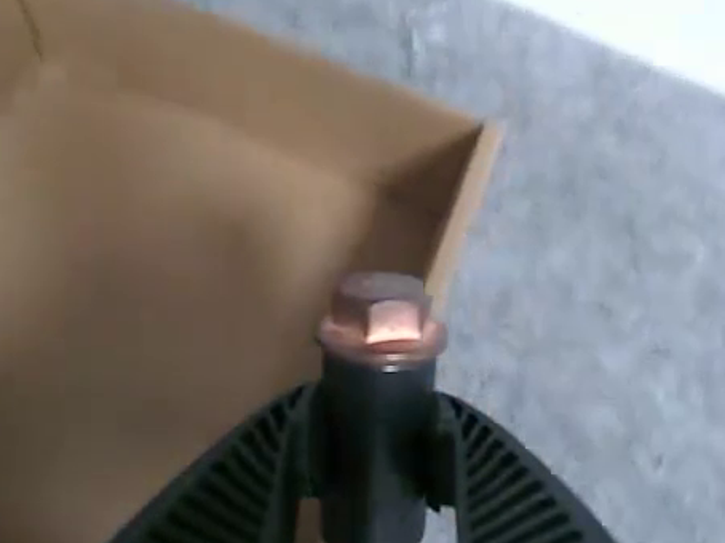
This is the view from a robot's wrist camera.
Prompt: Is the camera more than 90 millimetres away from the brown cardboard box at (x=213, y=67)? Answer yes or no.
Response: Yes

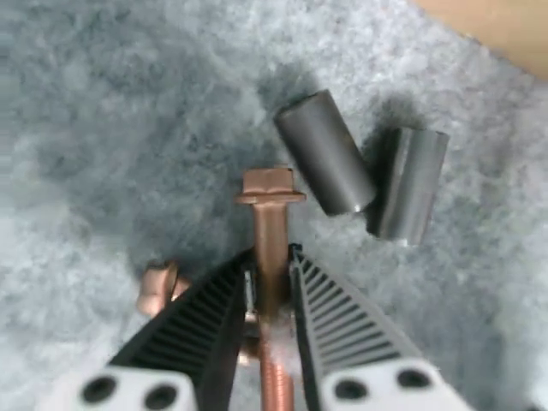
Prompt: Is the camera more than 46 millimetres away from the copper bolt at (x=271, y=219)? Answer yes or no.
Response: Yes

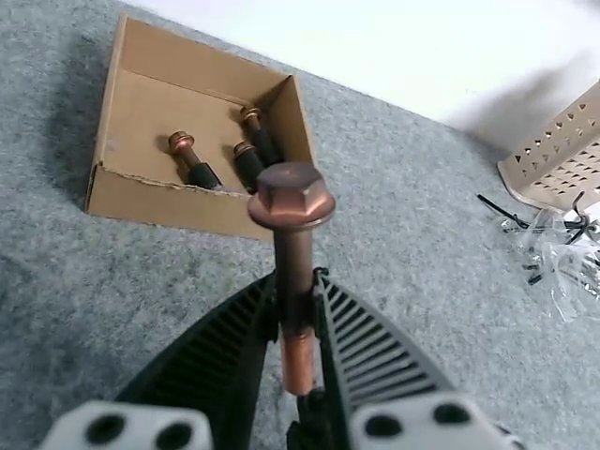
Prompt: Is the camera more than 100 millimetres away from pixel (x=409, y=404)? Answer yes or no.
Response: No

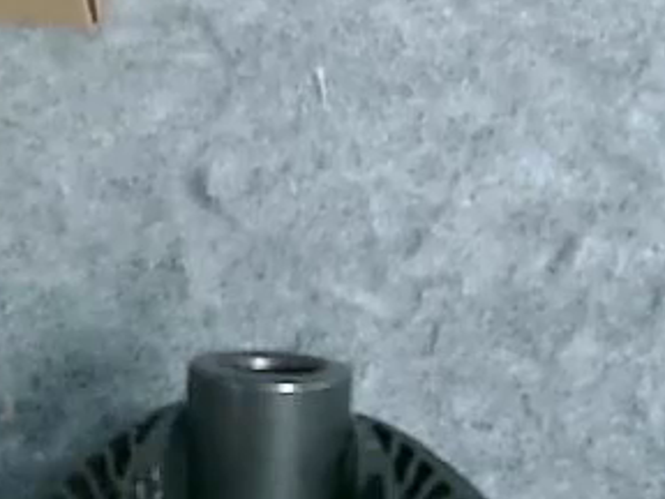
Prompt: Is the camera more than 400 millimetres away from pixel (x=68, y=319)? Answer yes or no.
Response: No

